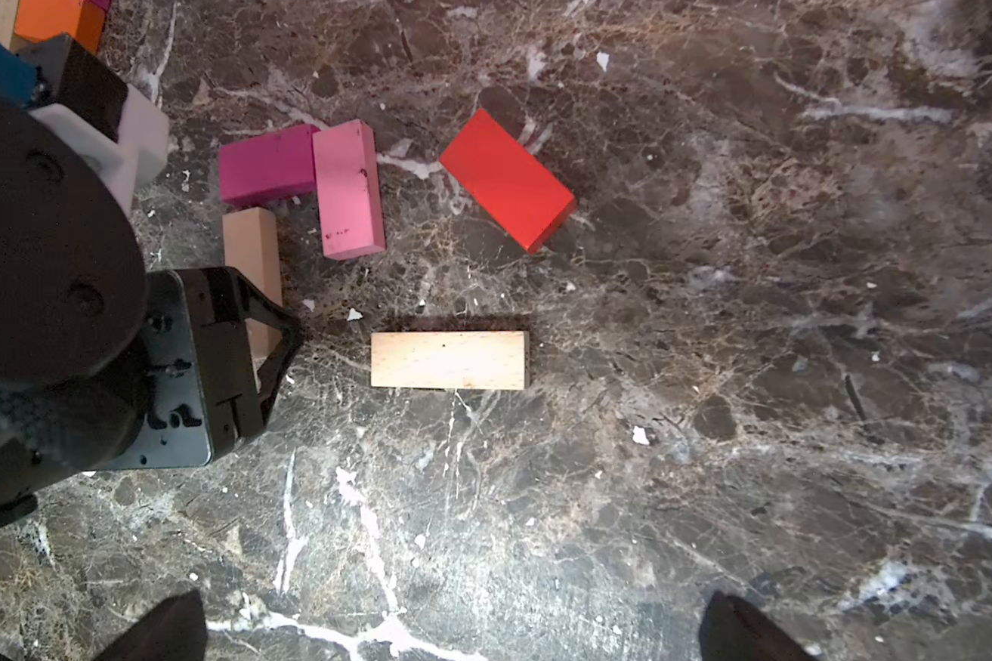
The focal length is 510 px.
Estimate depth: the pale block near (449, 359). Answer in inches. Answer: About 9.3 inches.
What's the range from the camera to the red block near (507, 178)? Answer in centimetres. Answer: About 22.9 centimetres.
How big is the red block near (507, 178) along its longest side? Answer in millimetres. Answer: About 62 millimetres.
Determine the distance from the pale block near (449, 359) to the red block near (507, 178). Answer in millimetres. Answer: About 81 millimetres.
